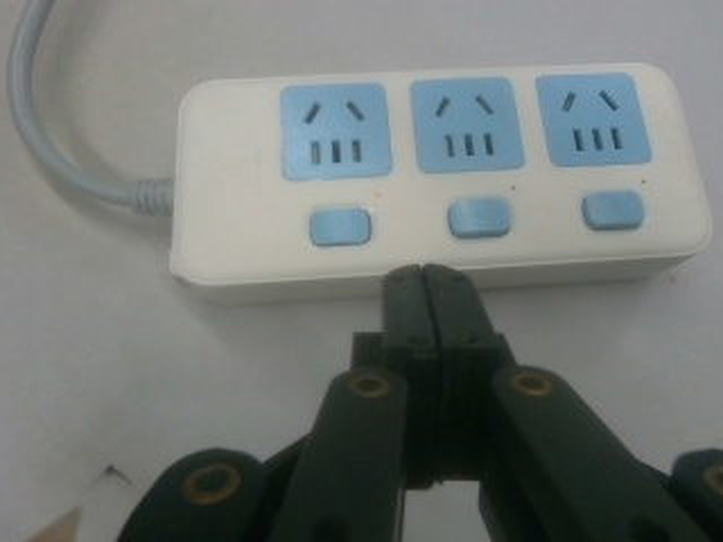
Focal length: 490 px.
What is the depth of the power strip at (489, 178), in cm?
15.4
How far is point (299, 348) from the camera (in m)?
0.166
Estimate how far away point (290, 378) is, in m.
0.164
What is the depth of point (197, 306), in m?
0.169
